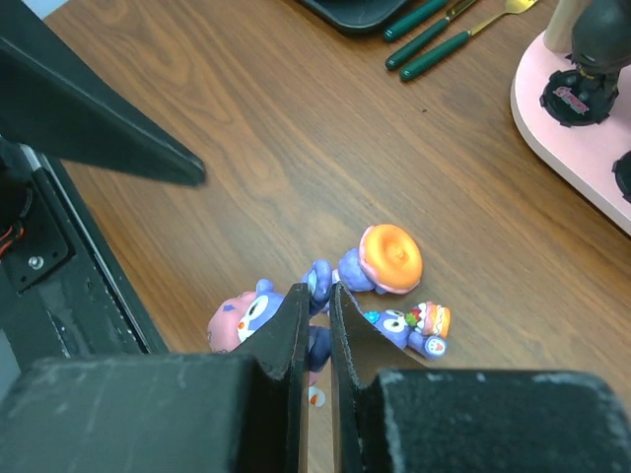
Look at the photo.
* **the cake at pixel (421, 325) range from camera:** 29.1 cm
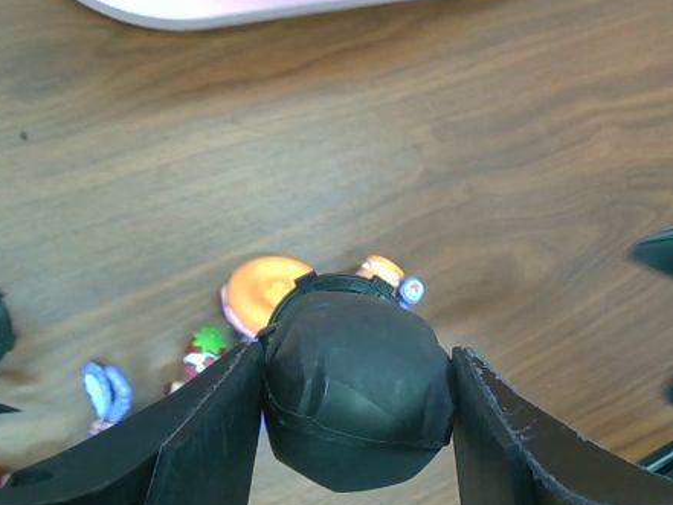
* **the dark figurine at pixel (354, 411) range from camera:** 12.2 cm
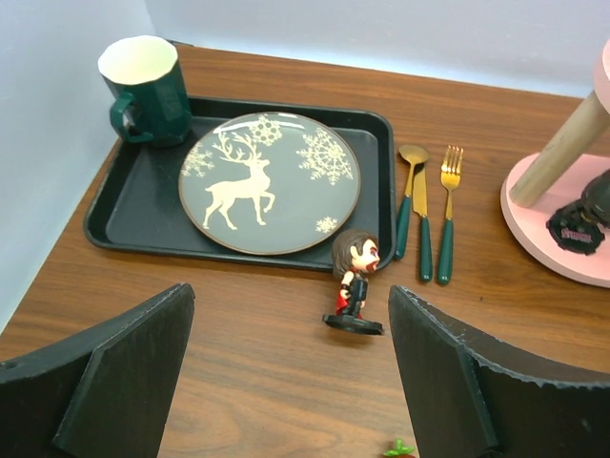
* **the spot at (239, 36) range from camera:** 59.8 cm
